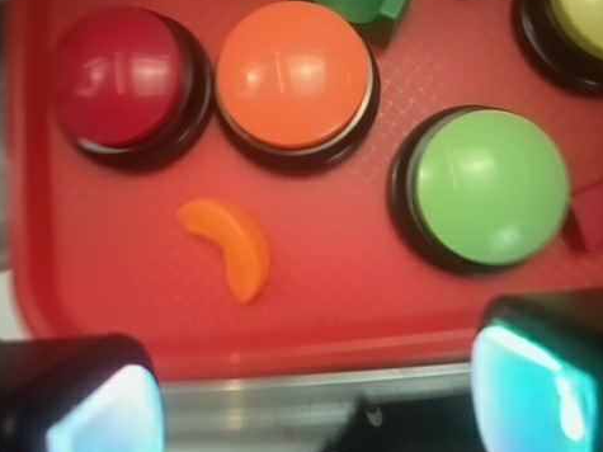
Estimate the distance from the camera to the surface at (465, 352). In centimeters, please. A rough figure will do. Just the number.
20
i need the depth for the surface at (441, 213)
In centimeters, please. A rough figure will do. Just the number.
18
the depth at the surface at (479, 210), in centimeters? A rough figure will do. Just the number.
18
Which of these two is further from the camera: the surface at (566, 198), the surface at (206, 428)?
surface at (206, 428)
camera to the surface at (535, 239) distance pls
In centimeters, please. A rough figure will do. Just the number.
18
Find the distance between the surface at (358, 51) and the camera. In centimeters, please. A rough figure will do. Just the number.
19
